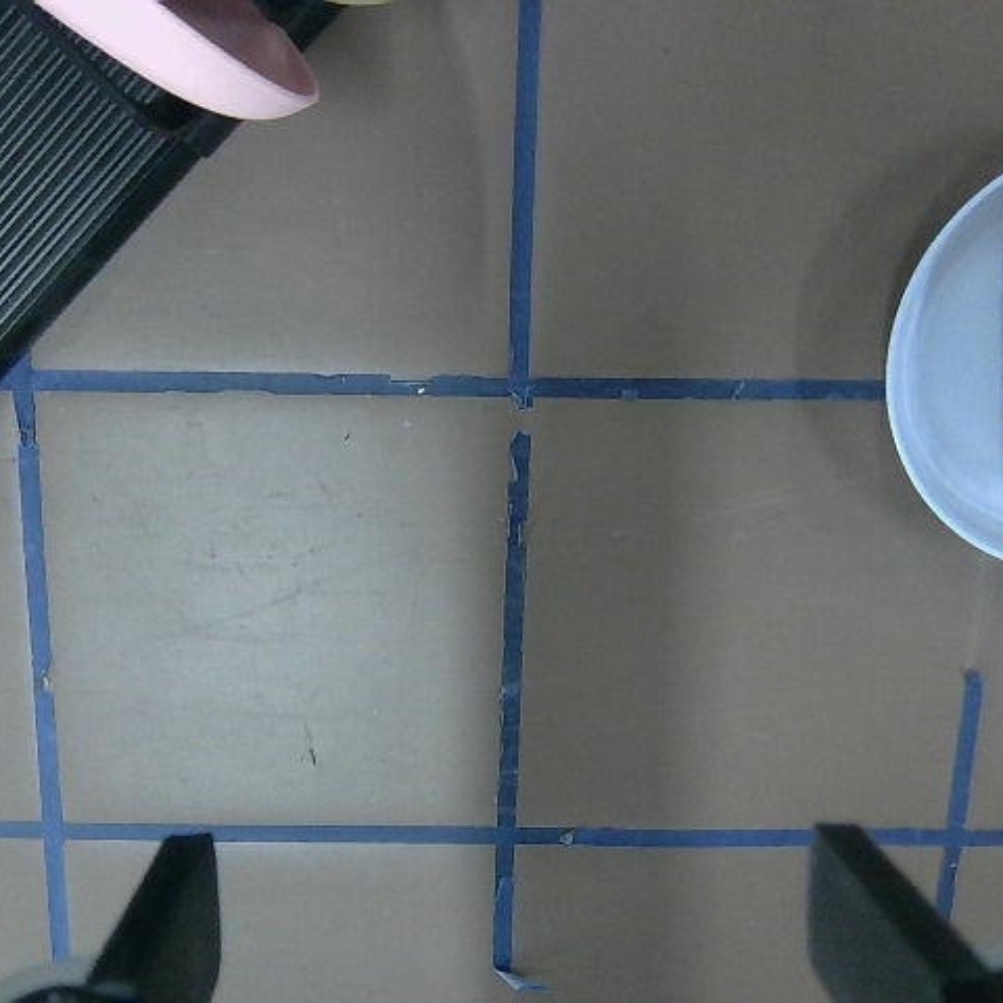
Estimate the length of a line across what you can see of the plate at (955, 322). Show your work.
True size ≈ 16.9 cm
Opposite edges: (989, 184), (989, 552)
Apparent size = 552 − 184 = 368 px
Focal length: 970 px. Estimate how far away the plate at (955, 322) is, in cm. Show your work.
Distance = focal length × true size ÷ apparent size = 970 × 16.9 ÷ 368 = 44.5 cm
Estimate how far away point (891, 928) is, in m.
0.12
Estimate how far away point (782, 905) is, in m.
0.53
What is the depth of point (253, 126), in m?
0.44
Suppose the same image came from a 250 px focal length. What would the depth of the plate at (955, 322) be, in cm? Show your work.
Distance = focal length × true size ÷ apparent size = 250 × 16.9 ÷ 368 = 11.5 cm
